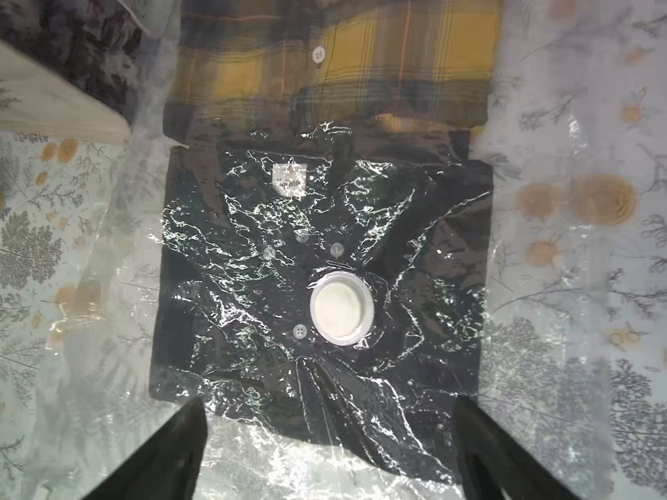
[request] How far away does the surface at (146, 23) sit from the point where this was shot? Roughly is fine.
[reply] 0.36 meters
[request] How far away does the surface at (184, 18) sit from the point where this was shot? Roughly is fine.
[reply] 0.30 meters
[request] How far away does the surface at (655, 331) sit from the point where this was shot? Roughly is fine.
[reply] 0.19 meters
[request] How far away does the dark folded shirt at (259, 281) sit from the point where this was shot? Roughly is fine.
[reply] 0.23 meters
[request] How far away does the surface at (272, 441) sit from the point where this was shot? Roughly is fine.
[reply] 0.24 meters
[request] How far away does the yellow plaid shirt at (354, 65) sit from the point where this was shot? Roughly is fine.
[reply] 0.23 meters
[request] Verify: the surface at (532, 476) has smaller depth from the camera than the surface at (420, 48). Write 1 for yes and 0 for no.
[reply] 1
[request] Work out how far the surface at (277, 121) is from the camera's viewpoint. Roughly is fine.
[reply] 0.25 meters
